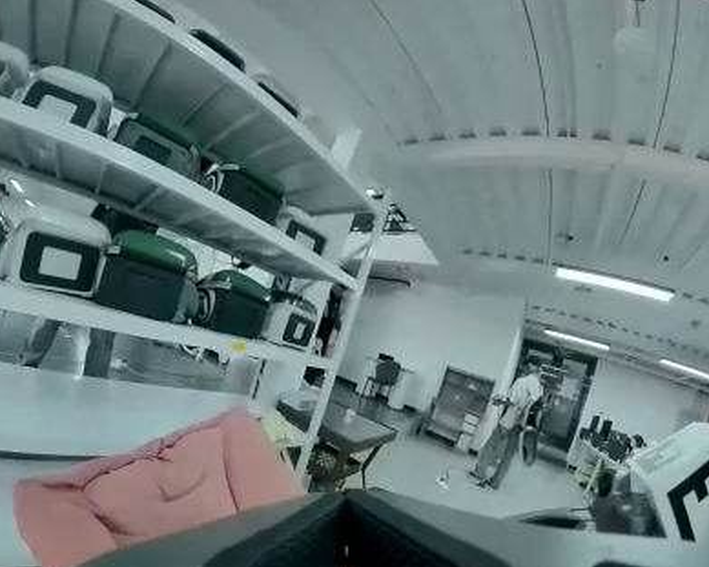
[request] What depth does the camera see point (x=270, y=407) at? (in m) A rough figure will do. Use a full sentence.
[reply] The z-distance from the camera to point (x=270, y=407) is 1.5 m.
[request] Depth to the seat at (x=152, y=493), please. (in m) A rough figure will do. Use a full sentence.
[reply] The distance from the camera to the seat at (x=152, y=493) is 0.3 m.
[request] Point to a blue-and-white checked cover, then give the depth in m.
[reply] I can't find the blue-and-white checked cover in this picture.
